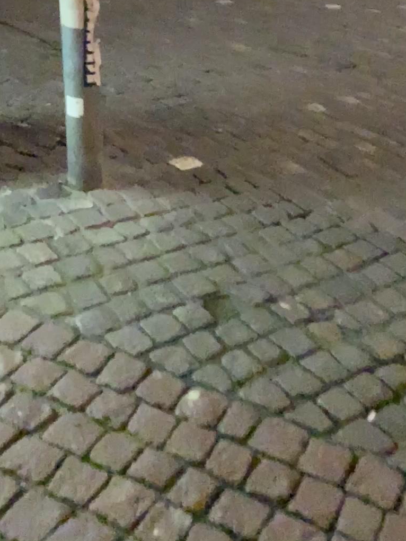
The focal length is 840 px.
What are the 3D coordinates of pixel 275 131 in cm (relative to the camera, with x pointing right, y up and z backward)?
(29, 56, -331)

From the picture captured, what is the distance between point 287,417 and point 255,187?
1165 millimetres

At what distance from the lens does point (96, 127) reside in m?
3.07

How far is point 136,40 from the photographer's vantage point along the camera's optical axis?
4234 millimetres

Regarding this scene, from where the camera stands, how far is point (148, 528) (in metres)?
1.58

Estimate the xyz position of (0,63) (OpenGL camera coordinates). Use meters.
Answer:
(-0.91, 0.93, -3.76)

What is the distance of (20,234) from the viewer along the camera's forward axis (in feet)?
7.98

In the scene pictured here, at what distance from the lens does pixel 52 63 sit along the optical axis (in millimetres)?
3843

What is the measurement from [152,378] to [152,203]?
87 centimetres

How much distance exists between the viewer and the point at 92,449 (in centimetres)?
174

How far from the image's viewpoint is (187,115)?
3380 millimetres

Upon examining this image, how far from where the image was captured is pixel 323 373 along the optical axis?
6.60 ft

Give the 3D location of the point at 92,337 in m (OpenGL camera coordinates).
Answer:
(-0.27, -0.16, -2.06)

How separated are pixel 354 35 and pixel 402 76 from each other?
641 mm

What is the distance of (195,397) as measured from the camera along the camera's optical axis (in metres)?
1.90
